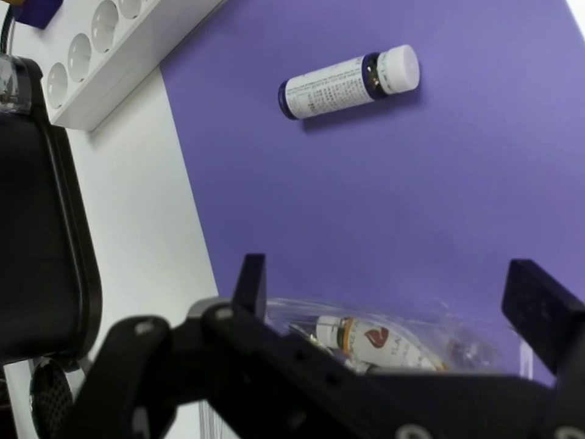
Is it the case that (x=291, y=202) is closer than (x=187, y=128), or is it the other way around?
(x=291, y=202)

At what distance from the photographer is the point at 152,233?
1.252ft

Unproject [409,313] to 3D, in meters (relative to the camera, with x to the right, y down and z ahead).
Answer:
(0.063, 0.051, 0.240)

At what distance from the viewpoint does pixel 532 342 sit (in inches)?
5.51

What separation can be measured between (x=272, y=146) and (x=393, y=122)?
0.285ft

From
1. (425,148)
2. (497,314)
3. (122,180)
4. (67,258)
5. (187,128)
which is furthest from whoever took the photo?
(67,258)

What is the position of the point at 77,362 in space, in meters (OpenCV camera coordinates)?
(-0.204, 0.136, 0.429)

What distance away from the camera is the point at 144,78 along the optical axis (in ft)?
1.257

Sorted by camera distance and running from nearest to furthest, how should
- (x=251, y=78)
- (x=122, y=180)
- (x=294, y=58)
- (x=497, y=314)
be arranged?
(x=497, y=314) < (x=294, y=58) < (x=251, y=78) < (x=122, y=180)

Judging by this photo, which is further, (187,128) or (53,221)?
(53,221)

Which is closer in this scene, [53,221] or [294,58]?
[294,58]

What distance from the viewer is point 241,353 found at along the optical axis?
0.317ft

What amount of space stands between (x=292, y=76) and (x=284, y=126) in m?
0.032

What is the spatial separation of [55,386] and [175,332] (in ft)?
1.261

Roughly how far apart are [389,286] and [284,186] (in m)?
0.095

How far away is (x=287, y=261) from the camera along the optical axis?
0.292 meters

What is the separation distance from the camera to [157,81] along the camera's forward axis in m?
0.373

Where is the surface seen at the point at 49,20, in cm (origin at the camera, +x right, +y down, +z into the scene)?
(-25.9, -21.3, 48.7)

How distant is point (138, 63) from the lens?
1.190 ft

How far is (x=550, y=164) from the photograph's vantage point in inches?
7.80

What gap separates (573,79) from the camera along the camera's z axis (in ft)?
0.629

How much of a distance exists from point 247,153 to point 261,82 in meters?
0.049

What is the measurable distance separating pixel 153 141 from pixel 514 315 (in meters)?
0.313
